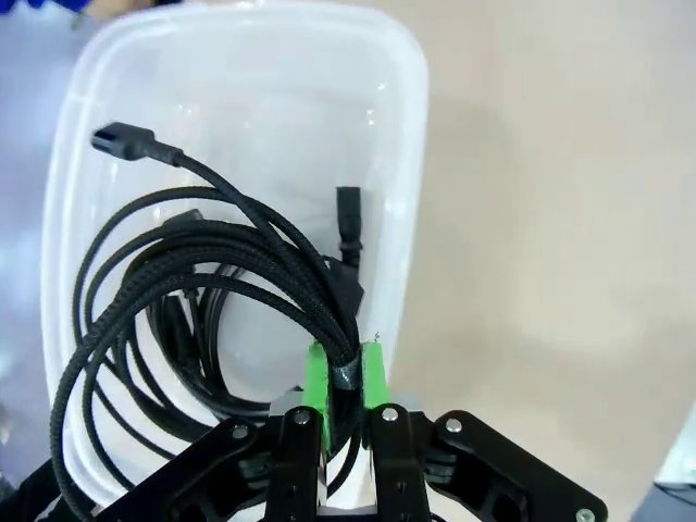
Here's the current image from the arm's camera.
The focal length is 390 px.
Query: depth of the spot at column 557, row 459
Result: Roughly 0.295 m
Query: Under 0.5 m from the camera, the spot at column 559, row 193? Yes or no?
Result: Yes
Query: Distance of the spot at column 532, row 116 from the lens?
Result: Roughly 0.265 m
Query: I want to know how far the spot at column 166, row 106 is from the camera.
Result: Roughly 0.267 m
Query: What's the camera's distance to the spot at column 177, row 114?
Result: Roughly 0.276 m
